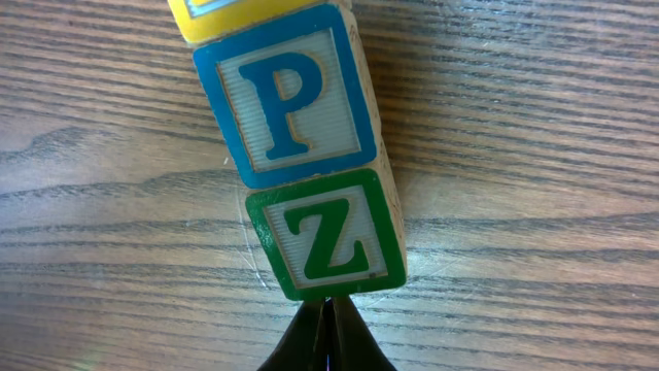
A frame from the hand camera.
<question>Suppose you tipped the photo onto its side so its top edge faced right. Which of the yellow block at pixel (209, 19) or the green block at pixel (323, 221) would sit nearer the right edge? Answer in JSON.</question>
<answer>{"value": "the yellow block"}</answer>
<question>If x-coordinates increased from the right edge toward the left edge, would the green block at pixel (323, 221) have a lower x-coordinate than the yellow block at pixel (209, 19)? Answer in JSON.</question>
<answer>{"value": "yes"}</answer>
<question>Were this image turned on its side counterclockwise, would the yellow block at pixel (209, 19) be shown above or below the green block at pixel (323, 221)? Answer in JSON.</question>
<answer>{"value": "below"}</answer>
